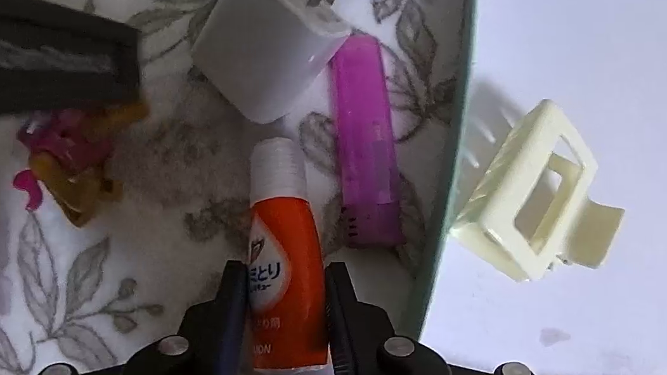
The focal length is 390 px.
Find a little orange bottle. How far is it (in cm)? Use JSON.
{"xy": [286, 260], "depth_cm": 11.0}
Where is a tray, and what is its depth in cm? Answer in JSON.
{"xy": [592, 11], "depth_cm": 14.3}
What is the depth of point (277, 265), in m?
0.11
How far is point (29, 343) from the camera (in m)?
0.14
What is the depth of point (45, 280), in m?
0.14
